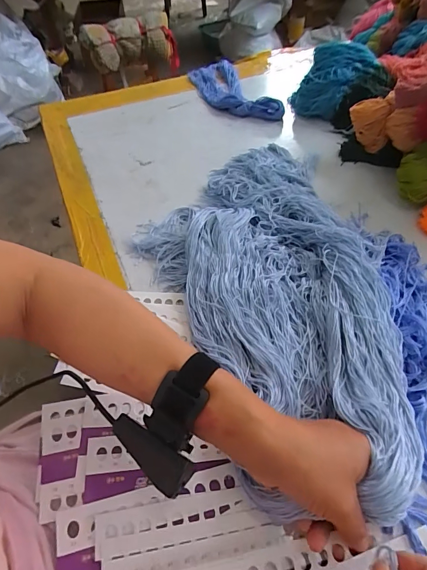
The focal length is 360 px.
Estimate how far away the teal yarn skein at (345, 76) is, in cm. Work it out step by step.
Edge pixels: (362, 44), (322, 120)
Real size ≈ 16.5 cm
Size in pixels = sqrt((362 - 322)^2 + (120 - 44)^2) = 86 px
Depth = focal length * real size / size in pixels = 360 * 16.5 / 86 = 69.1 cm
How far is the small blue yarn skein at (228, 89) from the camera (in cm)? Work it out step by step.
Edge pixels: (201, 67), (273, 121)
Real size ≈ 19.1 cm
Size in pixels = sqrt((273 - 201)^2 + (121 - 67)^2) = 90 px
Depth = focal length * real size / size in pixels = 360 * 19.1 / 90 = 76.4 cm
